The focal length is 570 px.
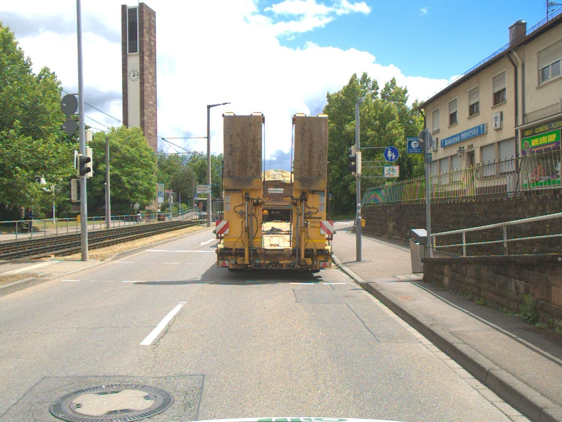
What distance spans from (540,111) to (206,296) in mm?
18251

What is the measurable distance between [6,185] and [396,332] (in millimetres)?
35155

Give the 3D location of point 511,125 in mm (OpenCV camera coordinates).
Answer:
(10271, -3633, 25429)

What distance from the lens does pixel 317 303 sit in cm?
938

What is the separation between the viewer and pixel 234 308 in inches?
349

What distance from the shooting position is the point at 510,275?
774cm

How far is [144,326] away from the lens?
7.47m

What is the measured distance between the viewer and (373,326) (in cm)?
760

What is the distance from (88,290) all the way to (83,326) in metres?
3.37

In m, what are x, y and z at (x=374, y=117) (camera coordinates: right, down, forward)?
(9.65, -9.24, 58.86)

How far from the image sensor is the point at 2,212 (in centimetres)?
4396

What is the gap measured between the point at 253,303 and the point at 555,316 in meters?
4.45

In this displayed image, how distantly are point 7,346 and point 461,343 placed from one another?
501 cm

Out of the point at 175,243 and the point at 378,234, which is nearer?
the point at 175,243

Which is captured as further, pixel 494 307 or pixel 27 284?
pixel 27 284

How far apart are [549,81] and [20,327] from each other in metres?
21.1

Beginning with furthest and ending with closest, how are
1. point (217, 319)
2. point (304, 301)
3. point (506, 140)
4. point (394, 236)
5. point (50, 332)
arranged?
point (506, 140) > point (394, 236) > point (304, 301) > point (217, 319) > point (50, 332)

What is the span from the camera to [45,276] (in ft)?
41.2

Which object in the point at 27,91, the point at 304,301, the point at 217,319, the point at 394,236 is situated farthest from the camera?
the point at 27,91

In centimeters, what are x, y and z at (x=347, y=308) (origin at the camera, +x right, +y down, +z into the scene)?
(104, 146, 897)

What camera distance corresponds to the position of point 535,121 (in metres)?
22.3

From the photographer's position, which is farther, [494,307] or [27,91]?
[27,91]

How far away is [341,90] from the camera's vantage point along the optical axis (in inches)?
2538
